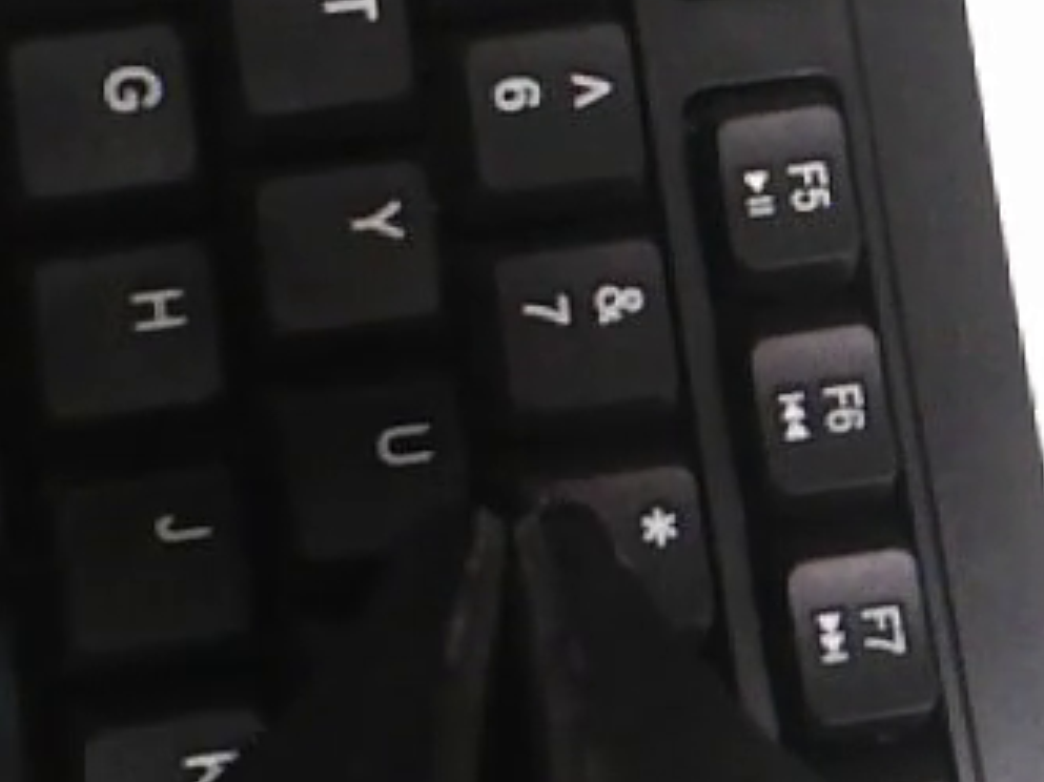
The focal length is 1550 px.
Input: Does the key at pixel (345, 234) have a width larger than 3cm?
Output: No
